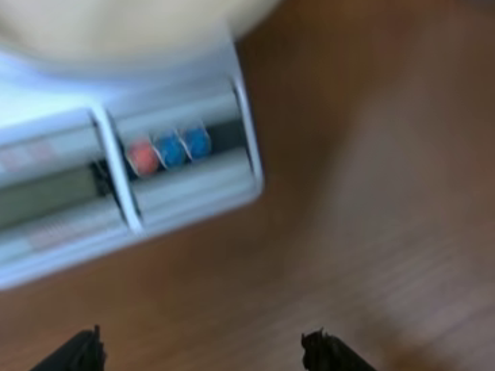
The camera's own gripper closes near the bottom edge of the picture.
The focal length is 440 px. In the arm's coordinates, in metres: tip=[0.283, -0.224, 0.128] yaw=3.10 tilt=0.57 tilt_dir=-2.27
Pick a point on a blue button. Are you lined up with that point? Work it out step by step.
Blue button: at (167, 144)
Where the gripper would land: (112, 260)
Error right in the image ≈ 0.023 m
Error up in the image ≈ 0.059 m
Image right, in the arm's axes = (cos(yaw), sin(yaw)) = (cos(3.10), sin(3.10)) = (-0.999, 0.042)
Image up, in the arm's axes = (-sin(yaw), cos(yaw)) = (-0.042, -0.999)
Move = error right × image right + error up × image up = 0.023 × (-0.999, 0.042) + 0.059 × (-0.042, -0.999) = (-0.025, -0.058) m
Goal = tip + move = (0.283, -0.224) + (-0.025, -0.058) = (0.258, -0.282) m
Distance to move = √((-0.025)² + (-0.058)²) = 0.063 m
Lined up (within 0.02 m)? 0.063 ≥ 0.02, so no
